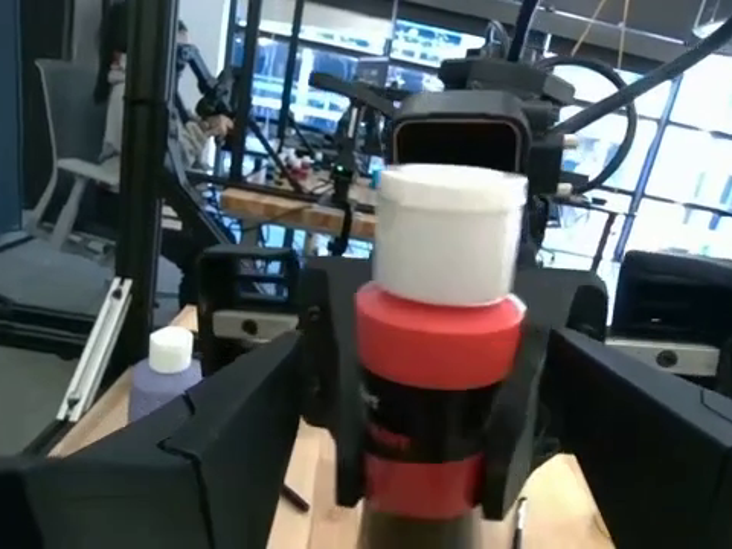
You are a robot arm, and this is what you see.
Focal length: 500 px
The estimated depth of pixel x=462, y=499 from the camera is 9.3 centimetres.
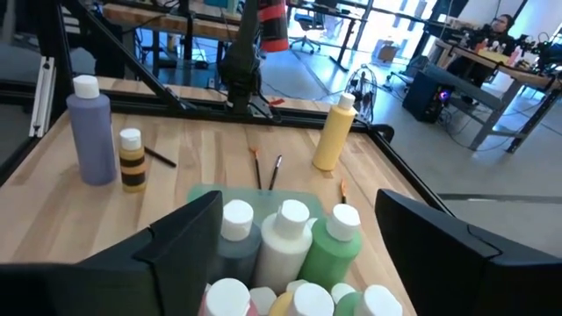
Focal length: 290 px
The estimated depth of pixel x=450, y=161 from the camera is 267.5 centimetres.
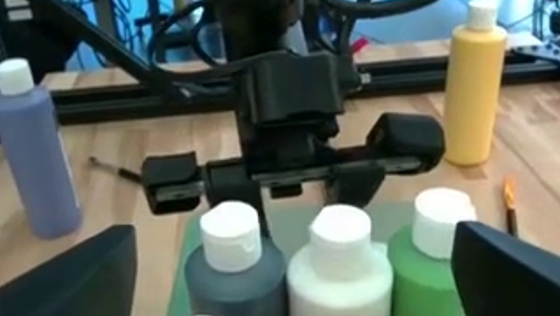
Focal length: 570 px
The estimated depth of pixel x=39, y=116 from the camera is 46.4 centimetres.
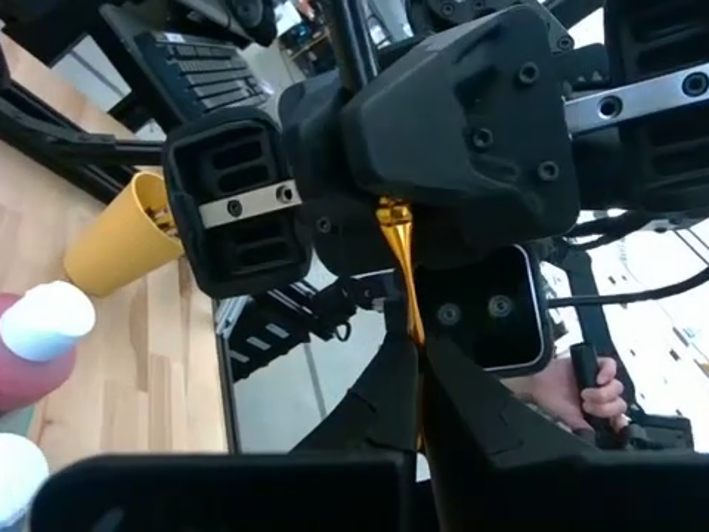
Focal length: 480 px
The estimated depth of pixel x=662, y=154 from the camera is 13.3 centimetres.
